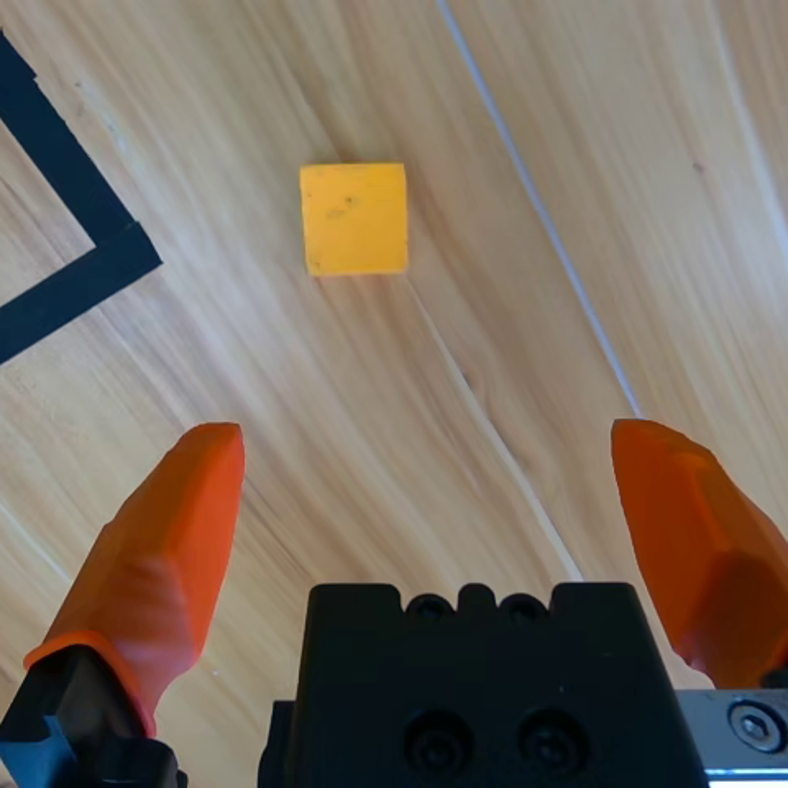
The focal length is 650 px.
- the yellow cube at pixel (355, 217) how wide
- 3.9 centimeters.
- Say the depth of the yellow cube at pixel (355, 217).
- 24.0 centimeters.
